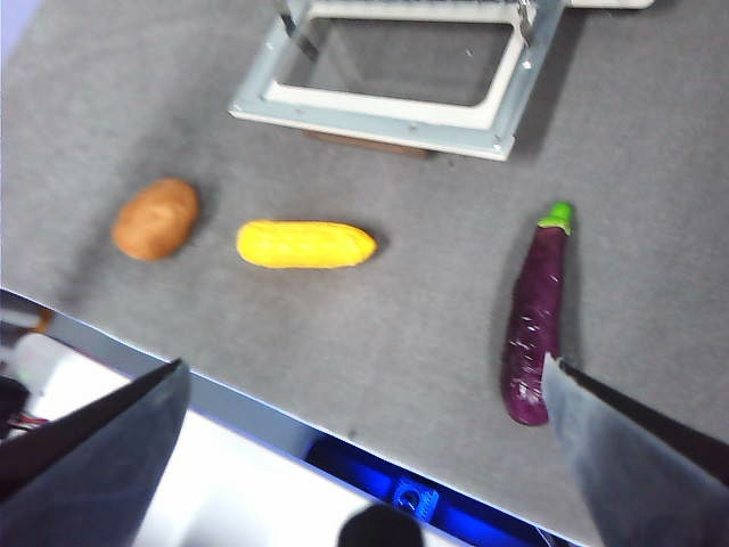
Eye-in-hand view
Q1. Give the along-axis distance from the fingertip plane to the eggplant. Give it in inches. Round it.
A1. around 8 inches

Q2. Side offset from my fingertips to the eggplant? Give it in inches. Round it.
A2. 4 inches to the right

